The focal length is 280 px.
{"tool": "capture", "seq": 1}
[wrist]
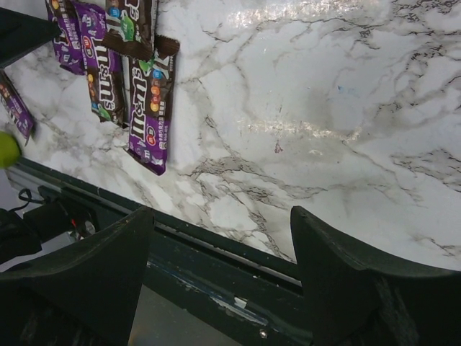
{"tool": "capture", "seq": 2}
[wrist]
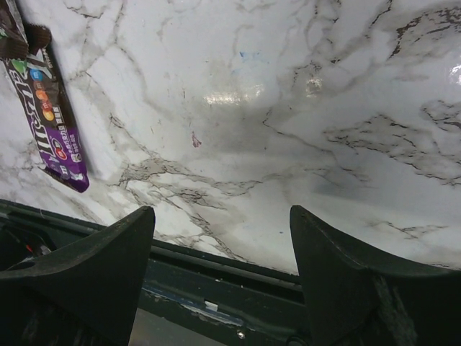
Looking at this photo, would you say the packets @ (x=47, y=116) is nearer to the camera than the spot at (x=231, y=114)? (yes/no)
No.

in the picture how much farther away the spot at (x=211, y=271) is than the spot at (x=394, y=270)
Approx. 20.7 cm.

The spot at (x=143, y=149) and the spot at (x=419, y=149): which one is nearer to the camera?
The spot at (x=419, y=149).

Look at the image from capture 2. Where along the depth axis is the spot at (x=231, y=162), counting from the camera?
Approx. 17.6 cm.

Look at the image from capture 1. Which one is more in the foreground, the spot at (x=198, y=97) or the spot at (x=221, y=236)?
The spot at (x=198, y=97).

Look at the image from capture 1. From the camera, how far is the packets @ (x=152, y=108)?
Approx. 26.8 cm.

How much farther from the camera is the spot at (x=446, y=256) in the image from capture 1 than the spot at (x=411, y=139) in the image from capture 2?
6.0 cm.

